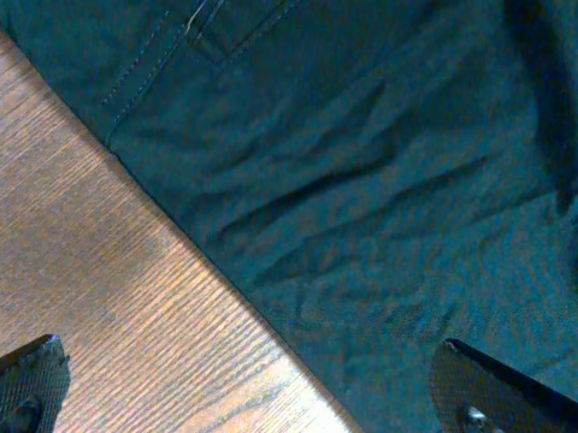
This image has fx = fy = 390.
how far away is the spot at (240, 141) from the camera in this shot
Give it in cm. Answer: ~19.1cm
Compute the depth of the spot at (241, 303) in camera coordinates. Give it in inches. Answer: ~7.3in
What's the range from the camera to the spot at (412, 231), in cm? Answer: ~21.3cm
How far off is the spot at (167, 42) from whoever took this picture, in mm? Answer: ~185mm
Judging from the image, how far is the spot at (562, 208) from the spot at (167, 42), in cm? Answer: ~23.6cm
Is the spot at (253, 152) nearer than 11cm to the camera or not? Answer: no
